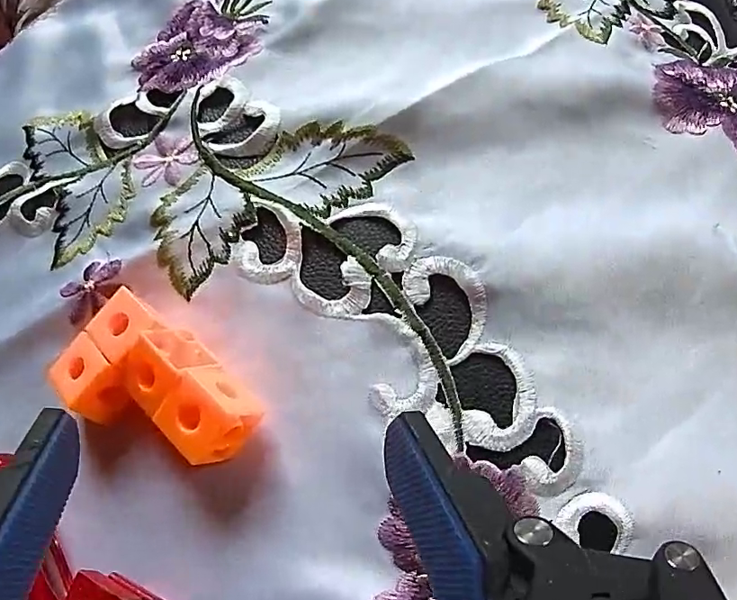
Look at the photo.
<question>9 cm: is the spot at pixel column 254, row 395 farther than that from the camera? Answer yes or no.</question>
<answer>Yes.</answer>
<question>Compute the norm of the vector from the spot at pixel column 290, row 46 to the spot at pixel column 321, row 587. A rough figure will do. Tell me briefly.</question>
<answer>roughly 20 cm</answer>
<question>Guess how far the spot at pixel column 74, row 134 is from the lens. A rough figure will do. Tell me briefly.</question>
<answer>Its depth is about 22 cm.</answer>
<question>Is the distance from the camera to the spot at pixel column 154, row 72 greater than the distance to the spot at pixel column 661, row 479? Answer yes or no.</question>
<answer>Yes.</answer>
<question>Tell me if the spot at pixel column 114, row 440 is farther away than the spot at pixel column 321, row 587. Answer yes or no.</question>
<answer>Yes.</answer>
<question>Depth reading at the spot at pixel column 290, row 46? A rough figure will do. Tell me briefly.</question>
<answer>I'd say 22 cm.</answer>
